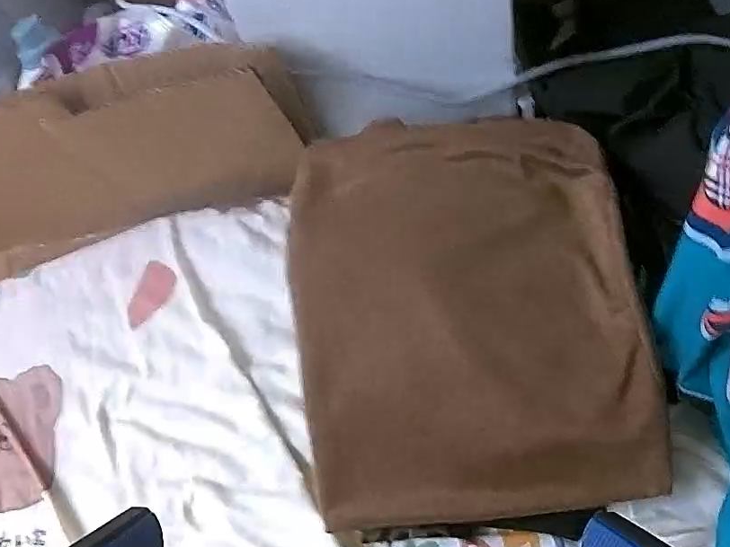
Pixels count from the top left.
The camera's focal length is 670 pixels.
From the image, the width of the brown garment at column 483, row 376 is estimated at twenty-six centimetres.
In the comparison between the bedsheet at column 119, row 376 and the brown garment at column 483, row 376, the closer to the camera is the brown garment.
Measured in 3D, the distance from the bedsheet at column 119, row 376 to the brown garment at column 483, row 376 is thirty-eight centimetres.
